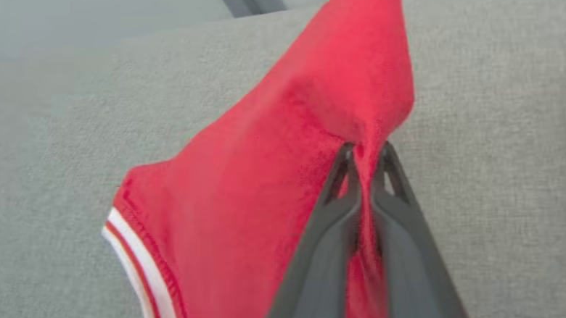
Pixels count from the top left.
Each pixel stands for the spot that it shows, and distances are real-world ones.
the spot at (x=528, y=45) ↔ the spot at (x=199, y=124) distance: 25.4 centimeters
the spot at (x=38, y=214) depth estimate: 31.8 centimeters
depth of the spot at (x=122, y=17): 81.6 centimeters
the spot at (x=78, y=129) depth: 34.8 centimeters
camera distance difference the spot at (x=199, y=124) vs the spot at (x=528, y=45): 7.4 centimeters
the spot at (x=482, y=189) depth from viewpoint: 19.5 centimeters
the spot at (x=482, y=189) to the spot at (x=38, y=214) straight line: 32.9 centimeters
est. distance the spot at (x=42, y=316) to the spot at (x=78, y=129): 15.1 centimeters
